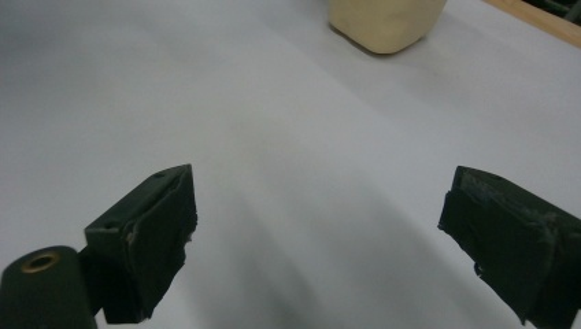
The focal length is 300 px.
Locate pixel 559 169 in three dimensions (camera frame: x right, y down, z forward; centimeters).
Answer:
(18.7, 0.4, 20.5)

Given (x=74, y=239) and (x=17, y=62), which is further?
(x=17, y=62)

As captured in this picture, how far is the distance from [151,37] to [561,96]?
0.357m

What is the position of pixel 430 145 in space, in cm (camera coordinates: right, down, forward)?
(10.0, -1.3, 21.2)

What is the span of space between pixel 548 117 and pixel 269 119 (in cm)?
22.2

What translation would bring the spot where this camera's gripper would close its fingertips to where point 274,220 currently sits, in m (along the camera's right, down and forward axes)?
(-0.018, 0.026, 0.061)

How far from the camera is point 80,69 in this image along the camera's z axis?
23.6cm

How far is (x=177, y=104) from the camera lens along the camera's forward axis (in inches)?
8.65

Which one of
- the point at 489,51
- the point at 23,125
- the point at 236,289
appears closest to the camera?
the point at 236,289

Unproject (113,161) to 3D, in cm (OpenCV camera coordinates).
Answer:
(-11.3, -0.2, 18.9)

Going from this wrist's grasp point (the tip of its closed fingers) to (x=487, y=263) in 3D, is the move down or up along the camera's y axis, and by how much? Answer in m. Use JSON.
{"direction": "down", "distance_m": 0.020}

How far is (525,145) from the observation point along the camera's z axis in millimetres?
216

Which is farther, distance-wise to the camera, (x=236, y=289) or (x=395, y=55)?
(x=395, y=55)

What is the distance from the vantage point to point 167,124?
209 mm

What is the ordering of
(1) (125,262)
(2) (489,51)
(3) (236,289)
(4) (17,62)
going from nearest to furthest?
(1) (125,262), (3) (236,289), (4) (17,62), (2) (489,51)

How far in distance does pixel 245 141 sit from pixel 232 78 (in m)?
0.066

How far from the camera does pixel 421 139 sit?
21.5 cm

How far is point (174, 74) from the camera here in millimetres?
239

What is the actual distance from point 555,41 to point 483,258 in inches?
13.38

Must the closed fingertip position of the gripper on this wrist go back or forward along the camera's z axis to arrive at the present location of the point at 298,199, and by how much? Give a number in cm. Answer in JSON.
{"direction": "forward", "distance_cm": 6.9}

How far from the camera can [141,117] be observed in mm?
212

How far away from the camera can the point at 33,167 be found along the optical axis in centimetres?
18.3

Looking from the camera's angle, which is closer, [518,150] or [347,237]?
[347,237]

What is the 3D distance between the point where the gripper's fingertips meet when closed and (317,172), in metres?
0.082

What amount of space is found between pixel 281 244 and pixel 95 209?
109 millimetres

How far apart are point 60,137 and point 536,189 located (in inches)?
12.51

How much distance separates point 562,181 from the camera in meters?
0.200
